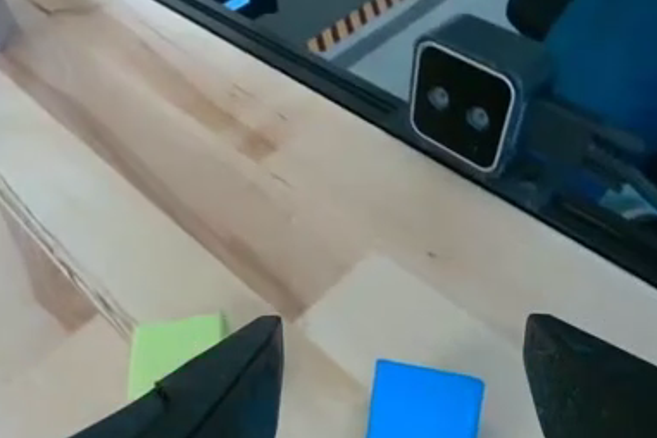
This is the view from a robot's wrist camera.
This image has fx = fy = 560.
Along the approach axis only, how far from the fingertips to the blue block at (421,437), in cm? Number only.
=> 2.7
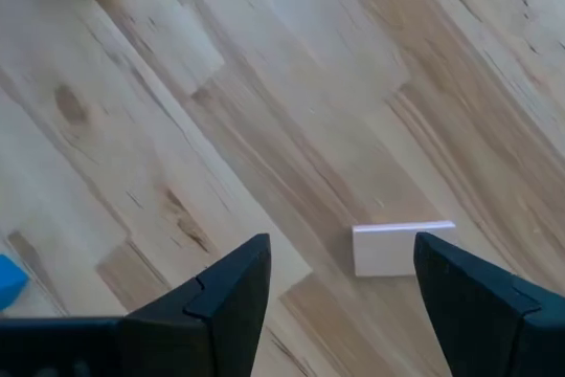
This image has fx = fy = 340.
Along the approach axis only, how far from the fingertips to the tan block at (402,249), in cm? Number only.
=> 8.8
